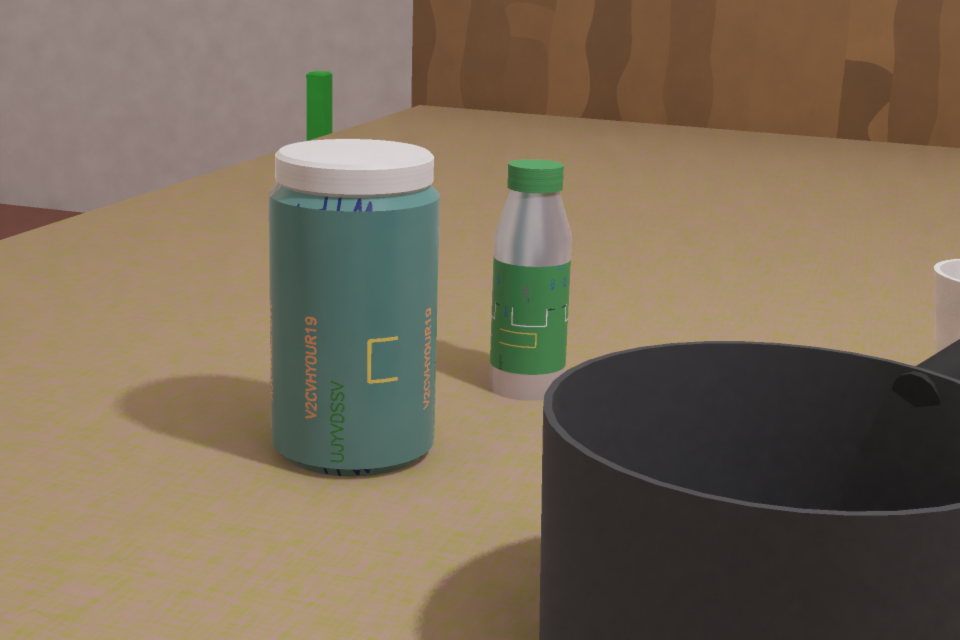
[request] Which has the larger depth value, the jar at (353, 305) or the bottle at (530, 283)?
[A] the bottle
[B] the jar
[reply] A
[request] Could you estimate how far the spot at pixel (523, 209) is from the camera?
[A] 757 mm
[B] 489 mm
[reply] A
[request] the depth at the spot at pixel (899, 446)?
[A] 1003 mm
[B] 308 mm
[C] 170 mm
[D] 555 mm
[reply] D
